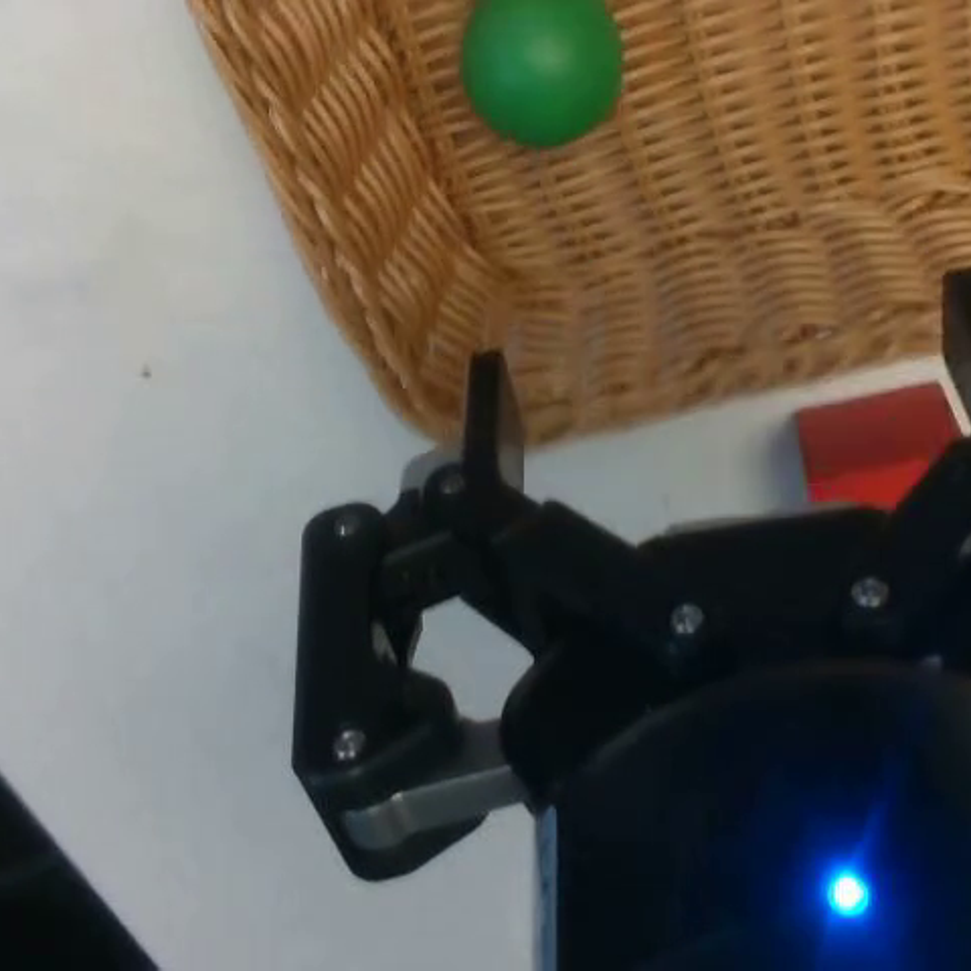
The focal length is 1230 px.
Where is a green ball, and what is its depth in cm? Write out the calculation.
Position in the image: (543, 67)
Opposite edges: (462, 74), (622, 74)
Size in the image = 622 - 462 = 160 px
Actual size ~ 4.2 cm
Depth = focal length * actual size / size in the image = 1230 * 4.2 / 160 = 32.3 cm
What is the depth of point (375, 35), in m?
0.347
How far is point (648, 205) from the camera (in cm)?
37.1
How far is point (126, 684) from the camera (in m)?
0.511
